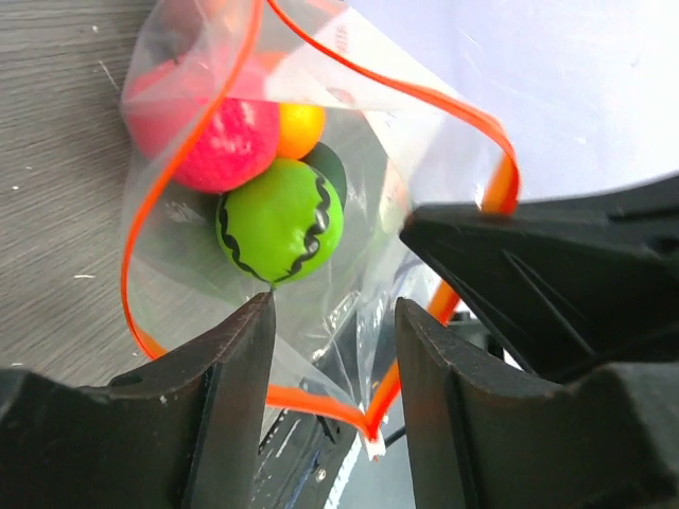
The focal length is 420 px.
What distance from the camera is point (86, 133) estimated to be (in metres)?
0.219

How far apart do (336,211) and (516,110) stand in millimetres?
417

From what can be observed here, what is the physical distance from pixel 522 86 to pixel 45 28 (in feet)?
1.718

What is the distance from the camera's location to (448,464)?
0.078 m

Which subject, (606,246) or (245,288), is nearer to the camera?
(606,246)

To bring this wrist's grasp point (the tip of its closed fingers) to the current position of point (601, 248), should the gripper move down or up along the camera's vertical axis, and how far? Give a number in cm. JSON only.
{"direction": "up", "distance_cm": 1.9}

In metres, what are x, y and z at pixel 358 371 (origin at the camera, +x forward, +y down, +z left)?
(0.430, 0.119, -0.019)

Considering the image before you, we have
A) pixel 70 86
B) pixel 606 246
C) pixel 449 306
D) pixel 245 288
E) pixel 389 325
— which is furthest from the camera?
pixel 389 325

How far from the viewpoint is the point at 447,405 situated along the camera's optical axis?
0.079 m

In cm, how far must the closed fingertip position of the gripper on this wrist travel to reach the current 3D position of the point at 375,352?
30.3

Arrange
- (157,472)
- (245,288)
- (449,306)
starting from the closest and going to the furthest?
1. (157,472)
2. (449,306)
3. (245,288)

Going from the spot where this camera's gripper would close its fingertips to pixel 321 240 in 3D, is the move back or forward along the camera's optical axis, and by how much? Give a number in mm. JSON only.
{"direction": "forward", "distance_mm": 105}

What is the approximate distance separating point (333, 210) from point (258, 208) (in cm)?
4.6

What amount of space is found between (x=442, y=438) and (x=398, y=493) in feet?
1.693

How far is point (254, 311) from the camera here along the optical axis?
4.92 inches

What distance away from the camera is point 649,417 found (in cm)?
3.3

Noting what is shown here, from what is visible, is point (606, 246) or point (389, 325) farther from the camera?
point (389, 325)

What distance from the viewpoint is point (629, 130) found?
52.2 centimetres

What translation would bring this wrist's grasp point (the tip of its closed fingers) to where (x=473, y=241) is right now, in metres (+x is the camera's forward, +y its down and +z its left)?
(-0.002, -0.022, -0.050)

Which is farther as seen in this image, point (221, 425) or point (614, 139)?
point (614, 139)

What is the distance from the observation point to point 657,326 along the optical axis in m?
0.132

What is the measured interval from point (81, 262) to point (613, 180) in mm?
618

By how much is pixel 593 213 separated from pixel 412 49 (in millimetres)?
502

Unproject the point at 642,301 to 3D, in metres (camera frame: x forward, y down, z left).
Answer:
(0.137, 0.015, -0.101)

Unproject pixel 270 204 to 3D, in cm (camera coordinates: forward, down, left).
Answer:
(24.6, -3.1, 4.1)

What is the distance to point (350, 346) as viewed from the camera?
0.428 metres

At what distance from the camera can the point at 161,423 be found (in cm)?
5.6
